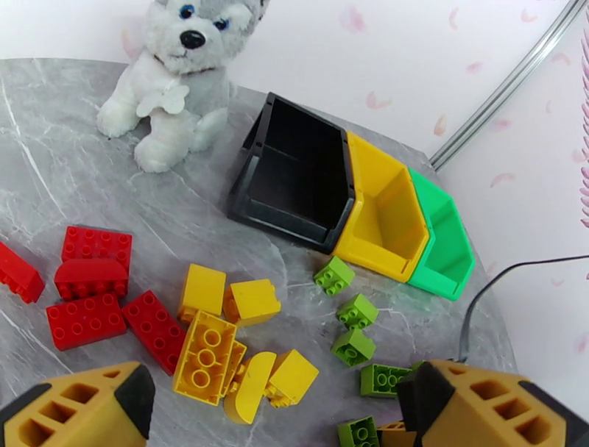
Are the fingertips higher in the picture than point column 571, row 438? Yes
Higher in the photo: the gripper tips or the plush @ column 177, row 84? The plush @ column 177, row 84
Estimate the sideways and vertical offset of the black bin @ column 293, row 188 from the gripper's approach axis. Right by 10 mm, down by 54 mm
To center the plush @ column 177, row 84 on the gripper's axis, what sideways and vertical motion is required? Left by 104 mm, up by 89 mm
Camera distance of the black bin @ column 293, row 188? About 406 mm
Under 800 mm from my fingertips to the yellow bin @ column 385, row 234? Yes
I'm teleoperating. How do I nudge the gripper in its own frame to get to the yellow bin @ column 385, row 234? Right by 145 mm, down by 122 mm, forward by 325 mm
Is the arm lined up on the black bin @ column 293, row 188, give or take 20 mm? No
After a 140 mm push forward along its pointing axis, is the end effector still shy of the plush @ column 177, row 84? Yes
